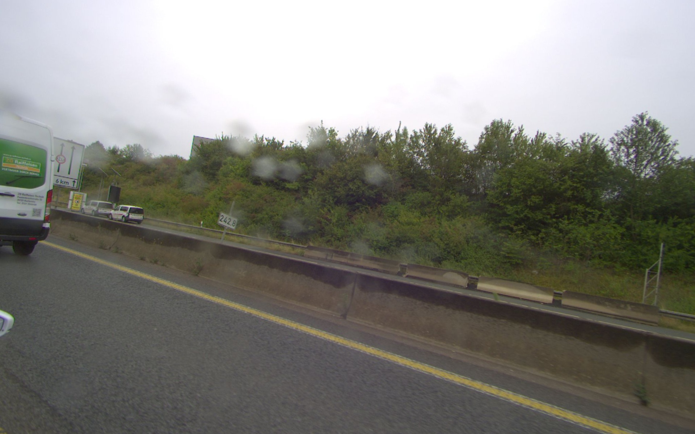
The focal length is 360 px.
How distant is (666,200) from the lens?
77.1 ft

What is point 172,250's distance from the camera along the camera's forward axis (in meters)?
9.03

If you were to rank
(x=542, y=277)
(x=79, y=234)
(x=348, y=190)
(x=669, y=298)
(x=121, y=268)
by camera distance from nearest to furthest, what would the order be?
(x=121, y=268)
(x=79, y=234)
(x=669, y=298)
(x=542, y=277)
(x=348, y=190)

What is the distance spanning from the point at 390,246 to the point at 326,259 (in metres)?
6.04

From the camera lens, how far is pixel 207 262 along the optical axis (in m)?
8.34

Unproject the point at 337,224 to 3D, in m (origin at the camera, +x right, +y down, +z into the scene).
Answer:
(-1.12, -0.22, 35.14)

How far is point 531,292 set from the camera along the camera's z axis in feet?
66.2

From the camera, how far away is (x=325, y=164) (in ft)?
149

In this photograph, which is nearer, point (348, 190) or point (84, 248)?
point (84, 248)

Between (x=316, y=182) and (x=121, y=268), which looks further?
(x=316, y=182)

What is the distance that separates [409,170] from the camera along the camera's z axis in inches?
1559

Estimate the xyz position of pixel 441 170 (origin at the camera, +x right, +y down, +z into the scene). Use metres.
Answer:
(8.39, -4.97, 32.54)

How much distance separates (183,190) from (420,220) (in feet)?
115

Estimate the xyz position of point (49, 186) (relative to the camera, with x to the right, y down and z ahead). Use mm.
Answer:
(-6025, -774, 7182)

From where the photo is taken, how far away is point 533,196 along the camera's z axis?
27418 mm

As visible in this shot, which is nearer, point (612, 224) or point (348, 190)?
point (612, 224)

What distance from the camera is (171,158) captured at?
66412 millimetres

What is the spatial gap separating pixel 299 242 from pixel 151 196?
1093 inches

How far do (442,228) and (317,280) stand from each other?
2407 centimetres

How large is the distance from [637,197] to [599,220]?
2788 mm

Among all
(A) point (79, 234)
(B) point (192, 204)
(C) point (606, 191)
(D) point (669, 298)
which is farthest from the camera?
(B) point (192, 204)

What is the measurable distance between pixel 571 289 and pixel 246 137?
64.4 m

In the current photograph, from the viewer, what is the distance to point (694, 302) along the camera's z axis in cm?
1962
